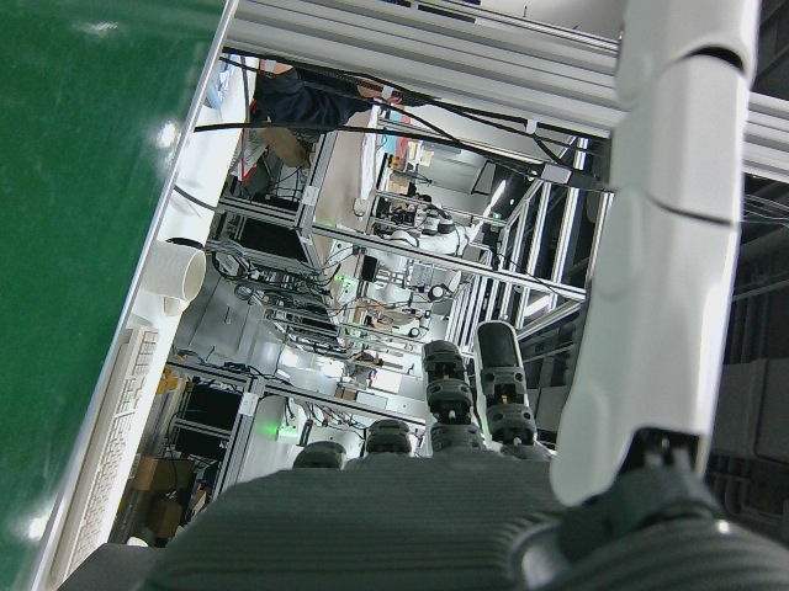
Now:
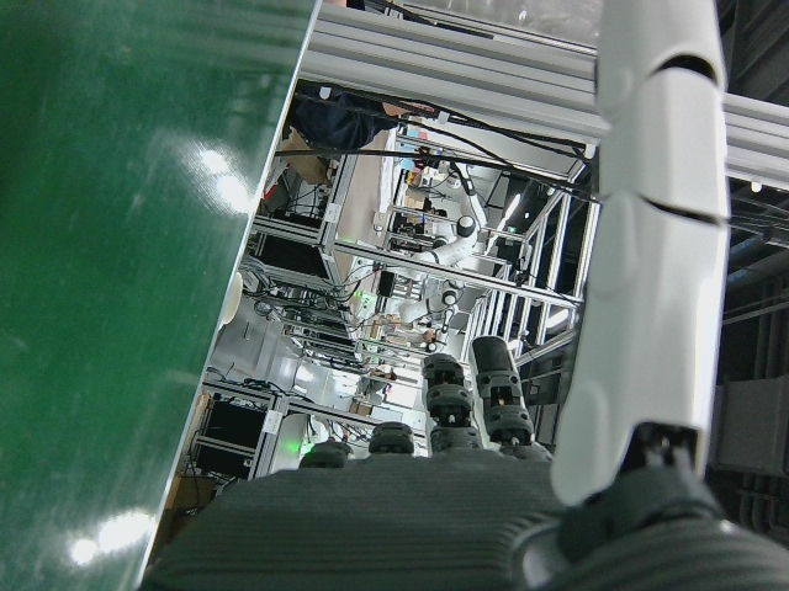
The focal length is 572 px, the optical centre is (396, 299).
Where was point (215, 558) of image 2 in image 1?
on the gripper
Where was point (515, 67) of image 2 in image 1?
[457, 41]
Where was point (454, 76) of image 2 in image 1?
[396, 50]
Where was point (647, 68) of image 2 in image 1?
moved
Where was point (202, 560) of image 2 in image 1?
on the gripper
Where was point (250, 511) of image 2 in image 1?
on the gripper
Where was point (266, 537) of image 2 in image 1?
on the gripper
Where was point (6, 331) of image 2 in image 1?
out of view
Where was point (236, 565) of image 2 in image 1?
on the gripper
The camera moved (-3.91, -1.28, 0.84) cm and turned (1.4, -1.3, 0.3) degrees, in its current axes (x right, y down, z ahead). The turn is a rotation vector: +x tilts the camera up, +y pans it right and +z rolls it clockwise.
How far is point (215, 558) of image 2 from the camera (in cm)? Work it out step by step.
Same point in image 1: it moves with the camera, so can't triangulate
Depth by eye ≈ 8.0 cm
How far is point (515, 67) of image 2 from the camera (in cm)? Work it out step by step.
Same point in image 1: (457, 41)
Lens distortion: small
With the camera's turn undone = (457, 41) rotated by (-1.4, 1.3, -0.3) degrees = (468, 57)
Parallax in x = 468 - 515 = -47 px
Pixels from centre = 468 - 396 = 72 px
Depth = (focal length · move right - pixels from centre · move ahead) / parallax = (572 · (-3.91) - 72 · 0.84) / (-47) = (-2236.52 - 60.48) / (-47) = -2297 / (-47) = 48.9 cm
